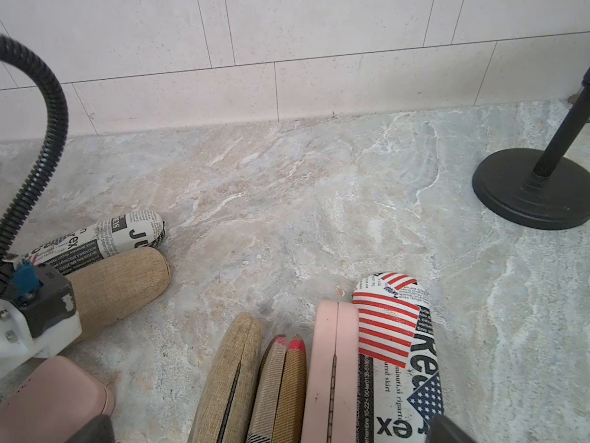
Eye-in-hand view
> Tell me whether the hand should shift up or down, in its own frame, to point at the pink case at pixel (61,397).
The gripper should go down.
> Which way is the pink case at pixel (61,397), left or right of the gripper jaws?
The answer is left.
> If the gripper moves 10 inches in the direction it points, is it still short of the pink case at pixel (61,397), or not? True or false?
false
